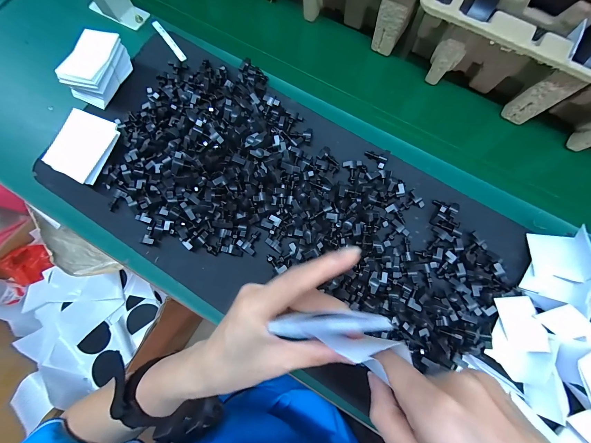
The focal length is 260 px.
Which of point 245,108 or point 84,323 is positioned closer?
point 245,108

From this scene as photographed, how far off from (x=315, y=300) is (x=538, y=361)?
1.005 ft

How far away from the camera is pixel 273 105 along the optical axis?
14.37 inches

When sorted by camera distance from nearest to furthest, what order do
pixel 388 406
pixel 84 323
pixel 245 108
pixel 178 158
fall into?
pixel 388 406
pixel 178 158
pixel 245 108
pixel 84 323

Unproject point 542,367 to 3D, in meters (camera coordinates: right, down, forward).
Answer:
(0.271, 0.160, 0.284)

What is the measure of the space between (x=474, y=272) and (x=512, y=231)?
0.294 feet

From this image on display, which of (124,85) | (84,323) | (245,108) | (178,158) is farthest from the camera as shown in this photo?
(84,323)

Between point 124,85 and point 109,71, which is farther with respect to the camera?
point 124,85

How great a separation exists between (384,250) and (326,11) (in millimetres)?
419

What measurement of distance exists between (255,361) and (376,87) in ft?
1.572

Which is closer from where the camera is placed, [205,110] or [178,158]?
[178,158]

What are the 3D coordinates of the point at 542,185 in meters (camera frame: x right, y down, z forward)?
(0.397, -0.058, 0.417)

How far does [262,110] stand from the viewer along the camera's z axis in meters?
0.370

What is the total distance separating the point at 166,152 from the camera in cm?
32.7

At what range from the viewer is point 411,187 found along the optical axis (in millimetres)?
357

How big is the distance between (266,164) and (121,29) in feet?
1.129

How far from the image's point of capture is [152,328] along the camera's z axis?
647 mm

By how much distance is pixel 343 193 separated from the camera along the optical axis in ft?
1.082

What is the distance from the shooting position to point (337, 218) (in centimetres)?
32.0

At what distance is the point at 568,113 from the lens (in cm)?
37.3

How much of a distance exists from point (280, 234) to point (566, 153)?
17.45 inches

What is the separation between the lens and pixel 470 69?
0.396 meters

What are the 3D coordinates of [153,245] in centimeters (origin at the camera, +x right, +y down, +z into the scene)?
(-18.6, 3.2, 34.0)
